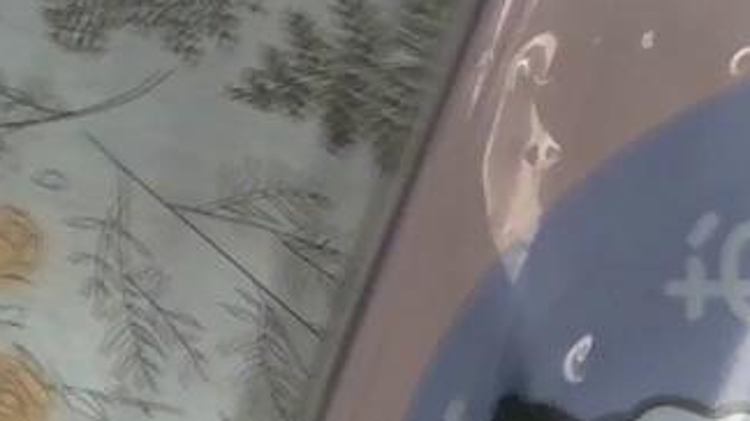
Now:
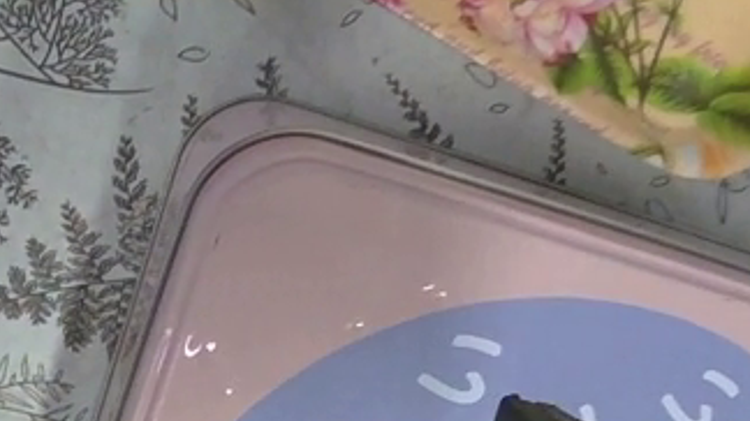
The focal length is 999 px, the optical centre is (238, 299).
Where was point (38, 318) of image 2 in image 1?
[294, 112]
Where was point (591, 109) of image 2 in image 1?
out of view
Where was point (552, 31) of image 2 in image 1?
out of view
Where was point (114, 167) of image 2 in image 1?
out of view
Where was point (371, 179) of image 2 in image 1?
out of view
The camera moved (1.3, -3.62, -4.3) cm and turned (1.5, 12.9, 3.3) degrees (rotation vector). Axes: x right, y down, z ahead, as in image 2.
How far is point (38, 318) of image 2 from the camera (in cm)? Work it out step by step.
Match in image 1: (294, 112)
Lens distortion: small
With the camera's turn undone = (294, 112) rotated by (-1.5, -12.9, -3.3) degrees = (57, 140)
Parallax in y = 140 - 318 = -178 px
Pixels from centre = 140 - 299 = -159 px
Depth = (focal length * move down - pixels from centre * move ahead) / parallax = (999 * (-3.62) - (-159) * (-4.3)) / (-178) = (-3616.38 - 683.7) / (-178) = -4300.08 / (-178) = 24.2 cm
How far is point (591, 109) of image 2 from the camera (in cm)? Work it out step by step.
Match in image 1: out of view, so can't triangulate
Estimated depth: about 22.2 cm
